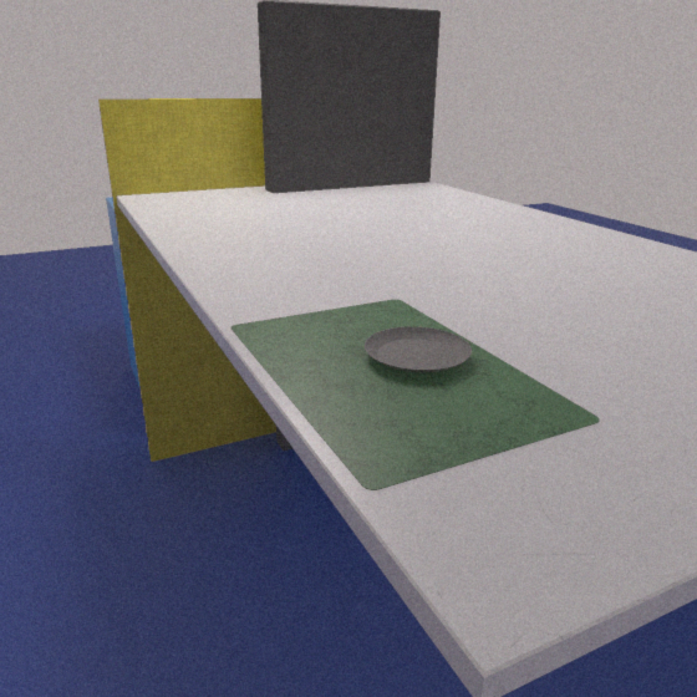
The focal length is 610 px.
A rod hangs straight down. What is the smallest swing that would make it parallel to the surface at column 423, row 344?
88 degrees
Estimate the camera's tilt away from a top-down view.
66 degrees
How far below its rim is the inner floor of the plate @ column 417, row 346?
0.4 inches
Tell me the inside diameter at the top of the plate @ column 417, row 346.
5.1 inches
